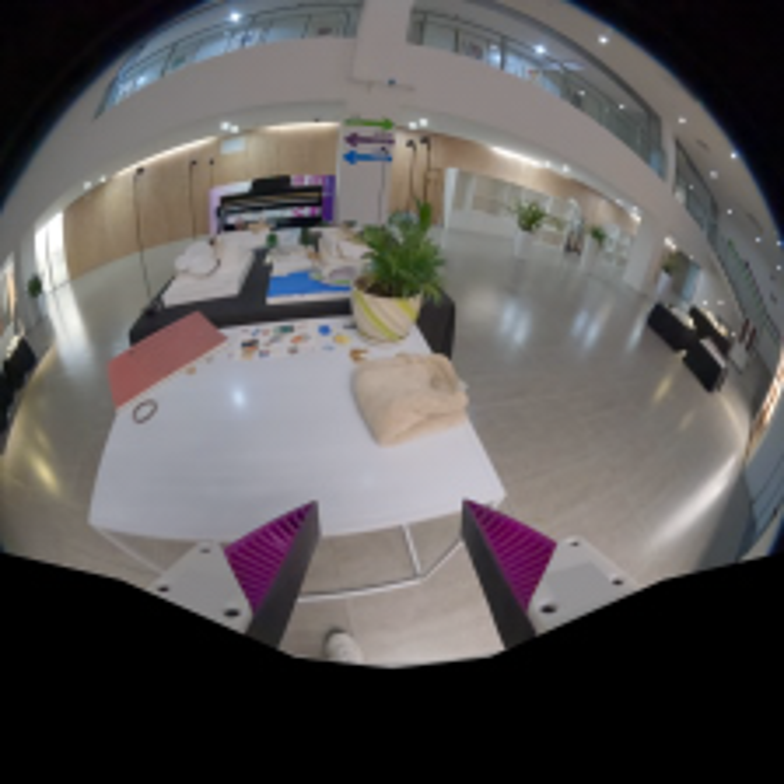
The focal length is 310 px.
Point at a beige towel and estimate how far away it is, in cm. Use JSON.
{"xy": [400, 397], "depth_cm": 56.3}
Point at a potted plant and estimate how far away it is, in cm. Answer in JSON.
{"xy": [400, 274], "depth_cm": 61.5}
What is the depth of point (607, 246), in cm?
539.0
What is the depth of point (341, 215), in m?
3.269
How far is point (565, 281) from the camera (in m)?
4.165
